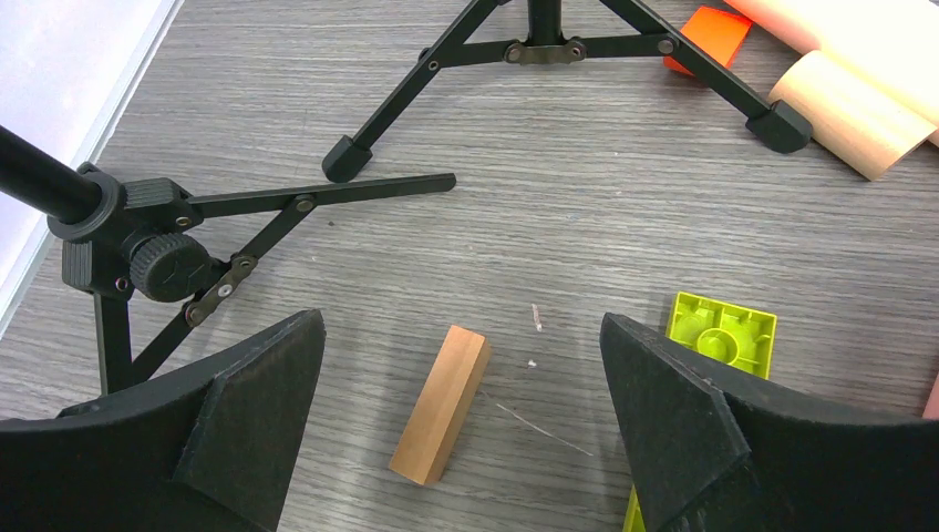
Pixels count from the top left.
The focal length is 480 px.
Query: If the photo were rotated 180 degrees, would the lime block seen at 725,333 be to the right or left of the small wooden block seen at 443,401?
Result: left
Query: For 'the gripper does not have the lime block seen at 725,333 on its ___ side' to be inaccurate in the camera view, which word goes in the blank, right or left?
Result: right
